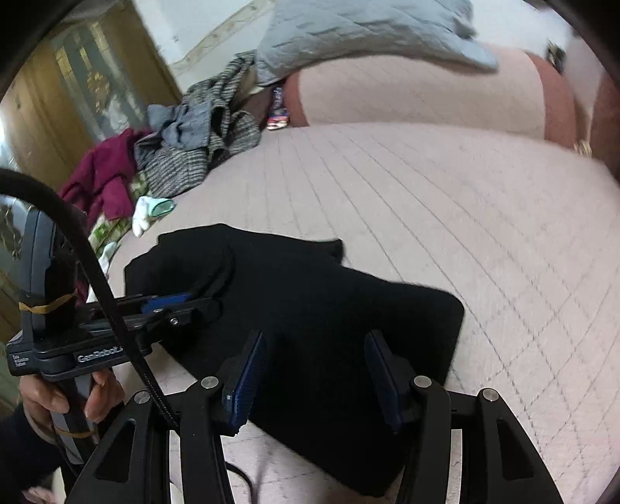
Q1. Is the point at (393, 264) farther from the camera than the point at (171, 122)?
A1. No.

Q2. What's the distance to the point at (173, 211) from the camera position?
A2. 15.7 in.

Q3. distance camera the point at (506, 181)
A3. 7.9 in.

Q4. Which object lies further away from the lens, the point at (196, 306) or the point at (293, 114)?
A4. The point at (293, 114).

